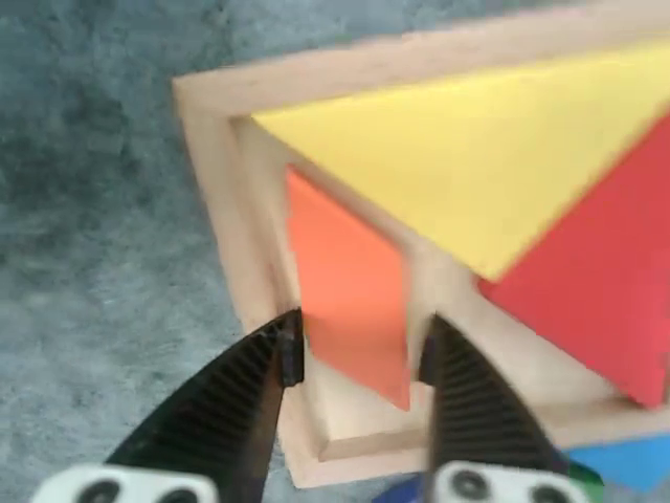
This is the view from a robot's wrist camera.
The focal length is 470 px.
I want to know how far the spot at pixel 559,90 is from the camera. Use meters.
About 0.100 meters.
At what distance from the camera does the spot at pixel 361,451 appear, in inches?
About 5.6 inches.
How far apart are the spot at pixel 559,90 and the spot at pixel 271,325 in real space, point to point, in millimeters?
About 82 millimeters.
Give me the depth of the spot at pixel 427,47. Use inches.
About 3.8 inches.
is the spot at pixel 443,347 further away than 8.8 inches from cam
No.
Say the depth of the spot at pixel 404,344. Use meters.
About 0.128 meters.
